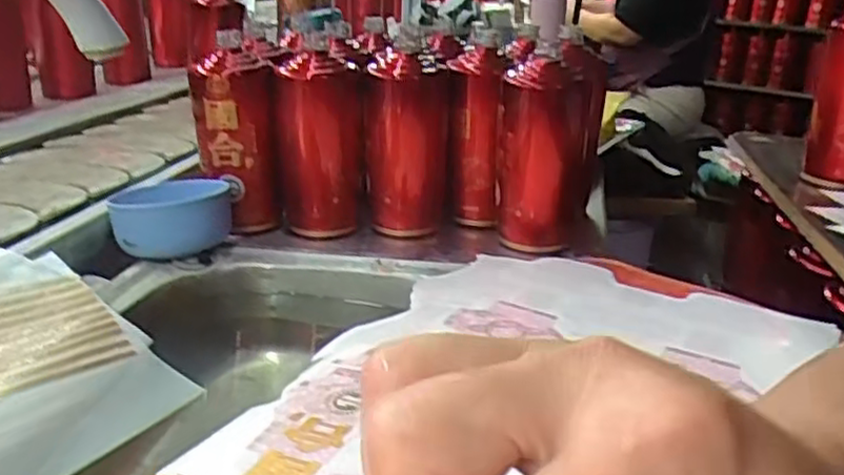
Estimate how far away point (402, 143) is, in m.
0.731
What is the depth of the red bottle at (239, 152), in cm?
74.0
